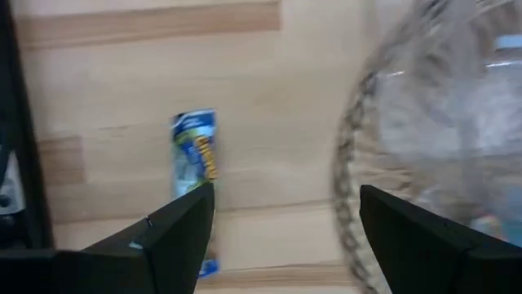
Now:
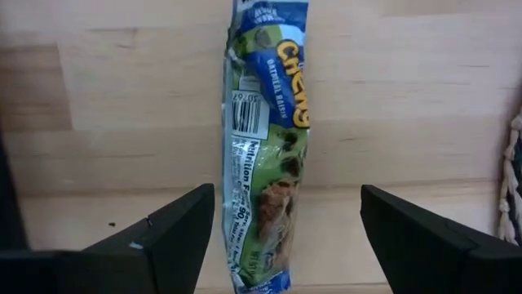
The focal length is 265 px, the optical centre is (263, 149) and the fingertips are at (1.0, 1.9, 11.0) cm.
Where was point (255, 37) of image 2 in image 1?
[182, 136]
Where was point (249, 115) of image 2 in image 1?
[186, 172]
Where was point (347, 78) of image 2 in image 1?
[239, 149]
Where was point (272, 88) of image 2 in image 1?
[193, 160]
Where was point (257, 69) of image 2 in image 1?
[183, 152]
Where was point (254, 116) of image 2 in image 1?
[188, 173]
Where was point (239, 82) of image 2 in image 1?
[176, 157]
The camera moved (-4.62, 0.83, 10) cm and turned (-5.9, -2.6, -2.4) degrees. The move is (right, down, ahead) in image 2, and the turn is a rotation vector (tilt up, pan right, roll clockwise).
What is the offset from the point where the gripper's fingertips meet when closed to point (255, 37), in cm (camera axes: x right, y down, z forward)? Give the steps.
Match in image 1: (182, 136)
Lens distortion: small
Without the rotation = (182, 136) rotated by (5.9, 2.6, 2.4) degrees = (195, 106)
Disparity in y = 106 - 37 = 69 px
Pixels from centre = 106 - 149 = -43 px
Depth = (focal length × move down - pixels from centre × move ahead) / disparity = (265 × 0.83 - (-43) × 10) / 69 = (219.95 - (-430)) / 69 = 649.95 / 69 = 9.4 cm
Right of the camera = (x - centre x) × depth / focal length = (255 - 263) × 9.4 / 265 = -0.3 cm
Down from the camera = (y - centre y) × depth / focal length = (37 - 149) × 9.4 / 265 = -4.0 cm
Offset = (right, down, depth) - fingertips = (-0.3, -4.0, 9.4) - (1.0, 1.9, 11.0) = (-1.3, -5.9, -1.6) cm
Is that point where the fingertips would close? no
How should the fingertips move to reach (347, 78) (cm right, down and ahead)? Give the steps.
Match in image 1: (239, 149)
Lens distortion: small
Without the rotation = (239, 149) rotated by (5.9, 2.6, 2.4) degrees = (252, 121)
Disparity in x = 252 - 347 = -95 px
Pixels from centre = 252 - 263 = -11 px
Depth = (focal length × move right - pixels from centre × move ahead) / disparity = (265 × (-4.62) - (-11) × 10) / (-95) = (-1224.3 - (-110)) / (-95) = -1114.3 / (-95) = 11.7 cm
Right of the camera = (x - centre x) × depth / focal length = (347 - 263) × 11.7 / 265 = 3.7 cm
Down from the camera = (y - centre y) × depth / focal length = (78 - 149) × 11.7 / 265 = -3.1 cm
Offset = (right, down, depth) - fingertips = (3.7, -3.1, 11.7) - (1.0, 1.9, 11.0) = (2.7, -5.0, 0.7) cm
Is that point where the fingertips would close? no
